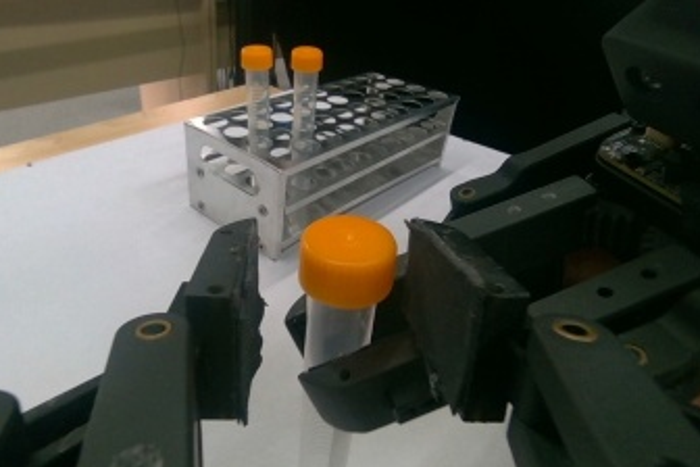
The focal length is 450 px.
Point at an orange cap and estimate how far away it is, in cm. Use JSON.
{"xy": [346, 244], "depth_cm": 9.6}
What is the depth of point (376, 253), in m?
0.093
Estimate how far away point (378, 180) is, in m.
0.391
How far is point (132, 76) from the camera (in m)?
1.619
